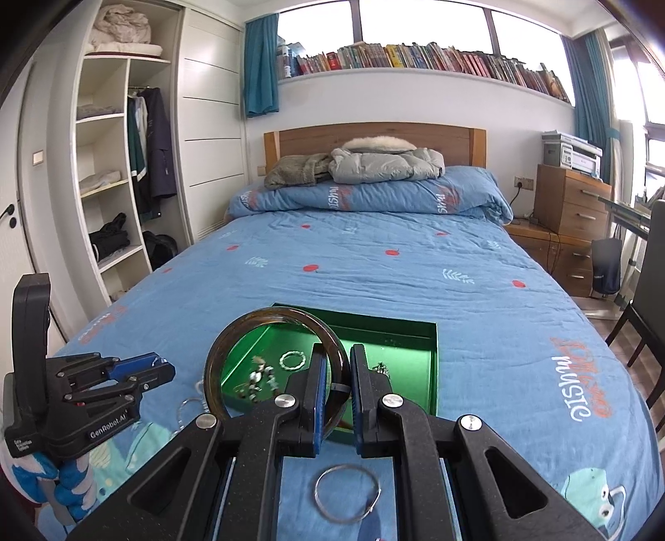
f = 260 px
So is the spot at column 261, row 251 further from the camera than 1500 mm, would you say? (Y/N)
N.

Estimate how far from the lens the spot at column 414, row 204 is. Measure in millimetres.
About 1180 mm.

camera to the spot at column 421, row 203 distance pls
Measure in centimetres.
About 117.2 cm.

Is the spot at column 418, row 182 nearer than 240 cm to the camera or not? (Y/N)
Y.

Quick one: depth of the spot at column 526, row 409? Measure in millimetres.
About 252 mm.

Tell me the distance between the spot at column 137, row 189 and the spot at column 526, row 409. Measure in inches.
About 66.2 in.

